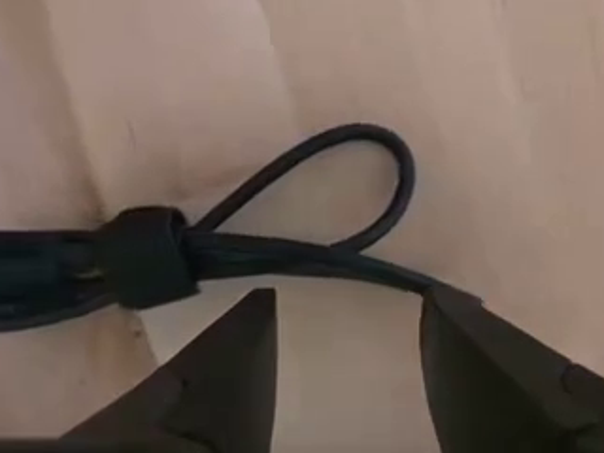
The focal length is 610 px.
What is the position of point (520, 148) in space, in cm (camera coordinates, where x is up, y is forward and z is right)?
(1.7, 13.0, 4.6)

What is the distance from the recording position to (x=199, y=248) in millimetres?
123

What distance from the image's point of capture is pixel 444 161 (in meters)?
0.130

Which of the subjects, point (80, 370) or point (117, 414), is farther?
point (80, 370)

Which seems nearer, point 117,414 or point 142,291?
point 117,414

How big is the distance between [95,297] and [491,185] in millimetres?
86

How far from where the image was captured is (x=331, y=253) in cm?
12.6

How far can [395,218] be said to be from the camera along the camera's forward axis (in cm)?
12.8

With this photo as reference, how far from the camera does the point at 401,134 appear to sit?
130 mm

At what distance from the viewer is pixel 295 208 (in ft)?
0.433

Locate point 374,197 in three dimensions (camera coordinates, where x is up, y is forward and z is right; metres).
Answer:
(0.006, 0.131, 0.016)

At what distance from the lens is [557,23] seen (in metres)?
0.126

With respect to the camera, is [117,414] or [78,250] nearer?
[117,414]

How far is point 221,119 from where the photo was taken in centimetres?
12.9

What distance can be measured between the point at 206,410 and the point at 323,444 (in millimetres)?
84

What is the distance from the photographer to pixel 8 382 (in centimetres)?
13.8

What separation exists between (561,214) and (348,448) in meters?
0.070

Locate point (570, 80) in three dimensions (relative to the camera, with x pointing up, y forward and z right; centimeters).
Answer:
(3.1, 12.7, 5.6)

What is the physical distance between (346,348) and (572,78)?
0.075 meters

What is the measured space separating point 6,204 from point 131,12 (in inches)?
1.96

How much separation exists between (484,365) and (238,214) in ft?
0.223
